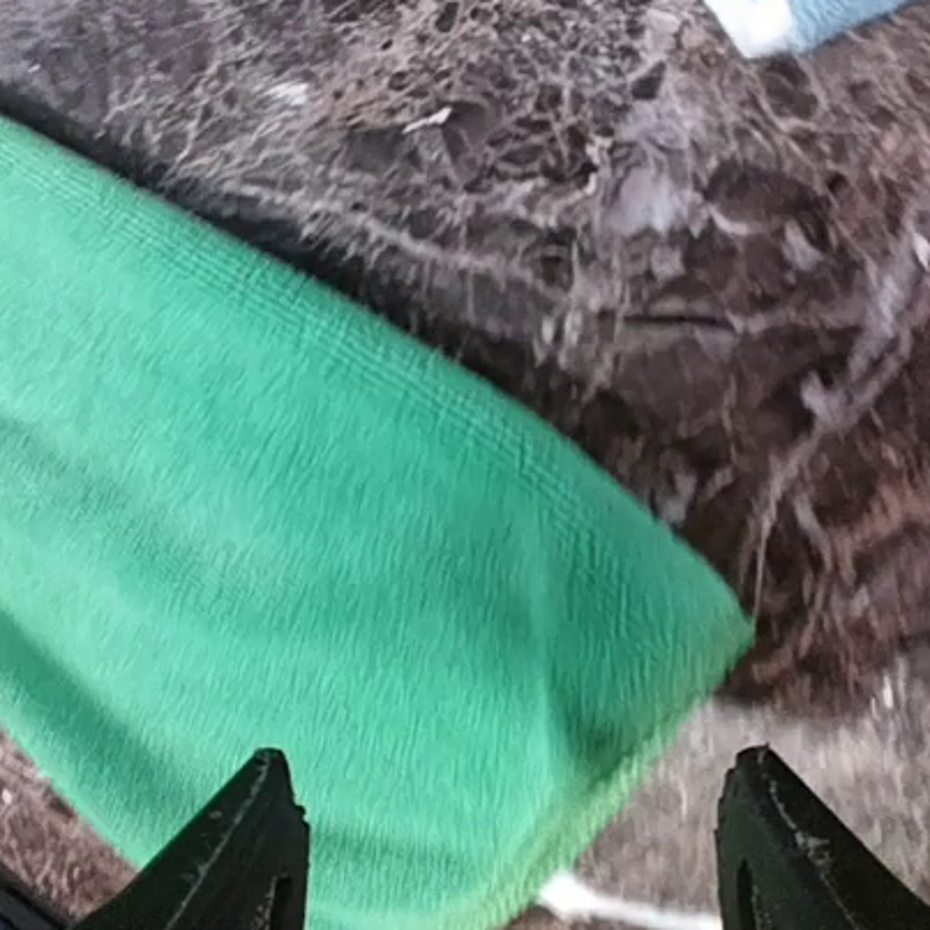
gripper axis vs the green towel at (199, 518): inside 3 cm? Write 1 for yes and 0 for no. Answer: 0
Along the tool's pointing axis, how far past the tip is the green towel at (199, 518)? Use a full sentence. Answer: The approach depth from the fingertips to the green towel at (199, 518) is about 2.3 in.
